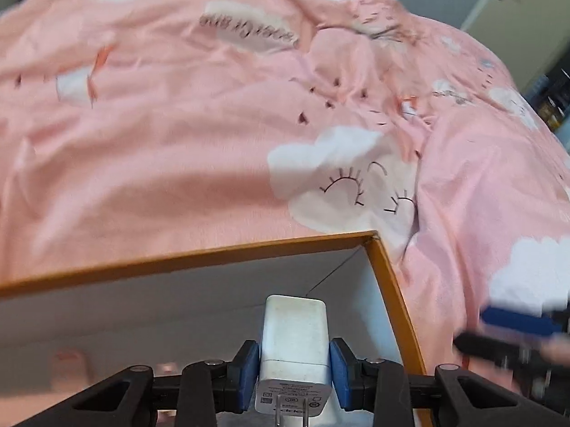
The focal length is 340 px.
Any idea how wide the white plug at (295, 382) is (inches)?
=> Roughly 1.1 inches.
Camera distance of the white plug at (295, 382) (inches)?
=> Roughly 4.8 inches.
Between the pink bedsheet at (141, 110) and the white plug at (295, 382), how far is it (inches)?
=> Roughly 10.9 inches.
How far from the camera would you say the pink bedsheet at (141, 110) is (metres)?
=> Roughly 0.265 metres.
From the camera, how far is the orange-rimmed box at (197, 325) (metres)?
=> Roughly 0.231 metres.
